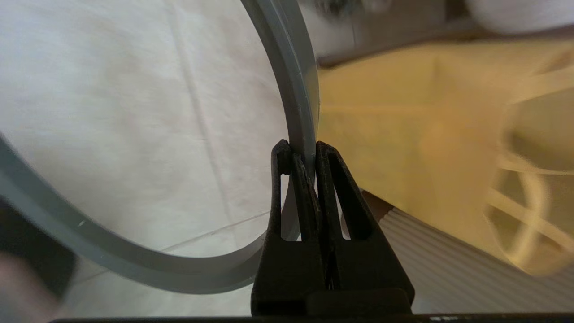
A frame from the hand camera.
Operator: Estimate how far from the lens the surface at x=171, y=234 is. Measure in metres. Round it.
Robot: 0.48 metres.
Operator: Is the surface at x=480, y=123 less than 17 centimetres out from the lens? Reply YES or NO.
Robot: NO.
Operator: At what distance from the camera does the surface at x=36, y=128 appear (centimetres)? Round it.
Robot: 38 centimetres.
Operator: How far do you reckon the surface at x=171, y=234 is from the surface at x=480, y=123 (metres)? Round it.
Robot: 0.45 metres.
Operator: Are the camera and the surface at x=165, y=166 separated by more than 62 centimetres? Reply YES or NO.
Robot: NO.
